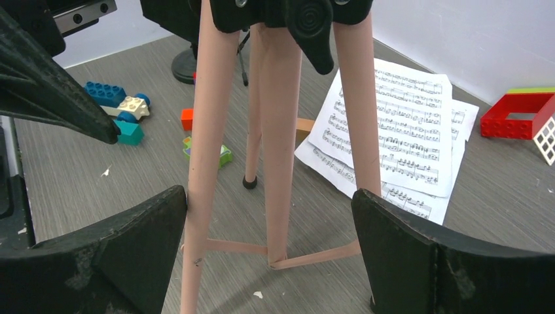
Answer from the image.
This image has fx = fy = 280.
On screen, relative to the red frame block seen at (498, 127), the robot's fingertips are lower.
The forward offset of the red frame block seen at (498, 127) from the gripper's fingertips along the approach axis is 226 mm.
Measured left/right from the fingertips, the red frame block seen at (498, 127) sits 342 mm to the right.
